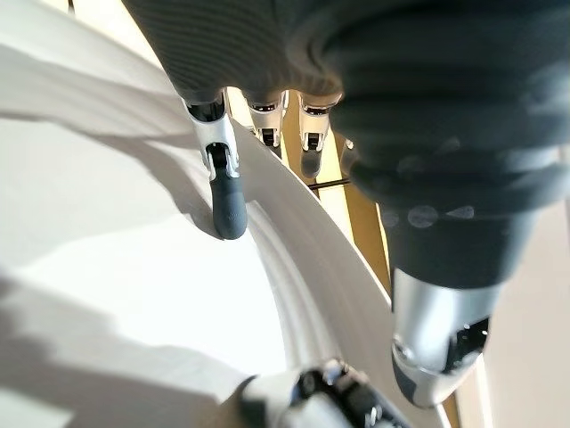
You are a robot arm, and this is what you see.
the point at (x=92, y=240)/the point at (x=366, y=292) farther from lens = the point at (x=366, y=292)
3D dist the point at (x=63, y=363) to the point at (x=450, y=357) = 5 inches
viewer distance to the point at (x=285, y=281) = 6 inches
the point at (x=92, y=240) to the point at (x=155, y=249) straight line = 1 inch
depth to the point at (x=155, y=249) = 5 inches
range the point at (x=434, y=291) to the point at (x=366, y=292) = 3 inches
